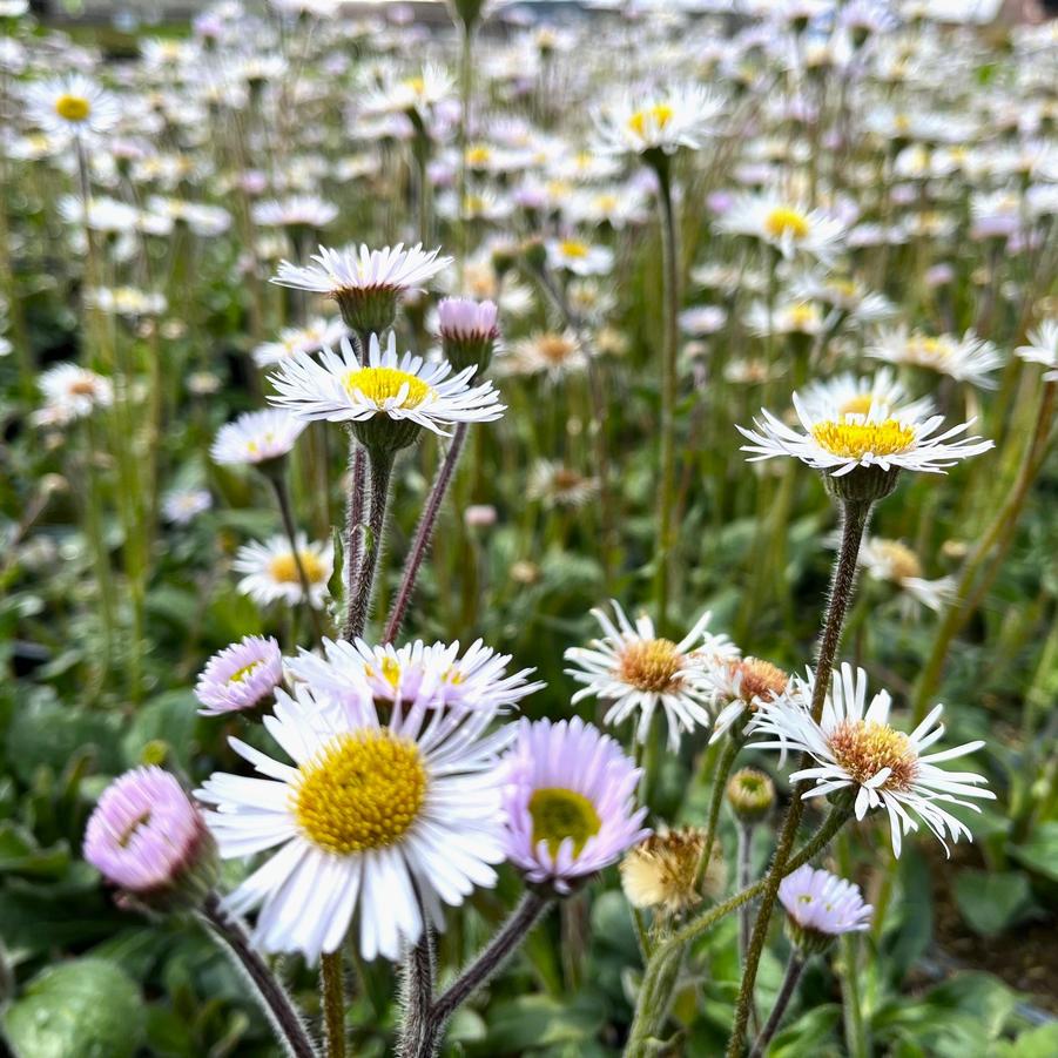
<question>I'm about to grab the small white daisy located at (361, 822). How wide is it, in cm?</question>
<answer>3 cm</answer>
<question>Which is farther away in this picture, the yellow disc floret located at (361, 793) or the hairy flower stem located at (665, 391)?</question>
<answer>The hairy flower stem</answer>
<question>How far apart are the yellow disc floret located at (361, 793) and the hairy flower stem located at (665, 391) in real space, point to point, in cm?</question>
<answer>18 cm</answer>
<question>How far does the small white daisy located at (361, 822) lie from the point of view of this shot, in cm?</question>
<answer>15 cm</answer>
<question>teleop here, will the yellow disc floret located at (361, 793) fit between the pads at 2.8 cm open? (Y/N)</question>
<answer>Y</answer>
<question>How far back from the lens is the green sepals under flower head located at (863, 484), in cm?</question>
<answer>18 cm</answer>
